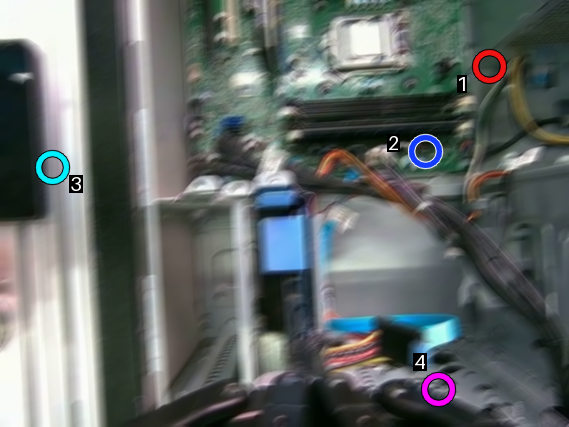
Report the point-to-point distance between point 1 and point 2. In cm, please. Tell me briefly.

Best guess: 10cm.

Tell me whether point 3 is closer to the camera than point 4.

No.

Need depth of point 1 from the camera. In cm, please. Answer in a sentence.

I'd say 31cm.

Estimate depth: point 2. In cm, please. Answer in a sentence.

I'd say 30cm.

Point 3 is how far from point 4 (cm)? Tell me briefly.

Just about 38cm.

